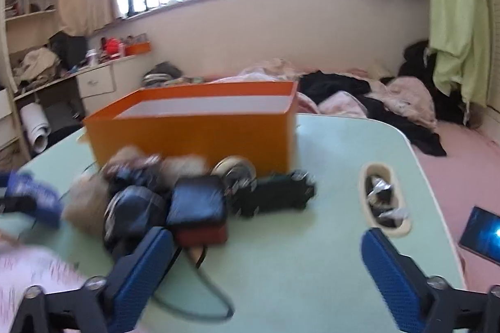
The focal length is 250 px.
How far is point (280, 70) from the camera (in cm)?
123.0
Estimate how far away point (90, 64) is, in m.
1.27
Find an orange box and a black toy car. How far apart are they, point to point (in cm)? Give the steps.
Orange box: at (215, 122), depth ≈ 21.5 cm
Black toy car: at (276, 192), depth ≈ 19.5 cm
Gap in the image plane ≈ 7.8 cm
Depth gap = 21.5 − 19.5 = 2.0 cm
Straight-line distance = √(gap in the image plane² + depth gap²) = √(7.8² + 2.0²) = 8.1 cm
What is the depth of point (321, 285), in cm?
14.3
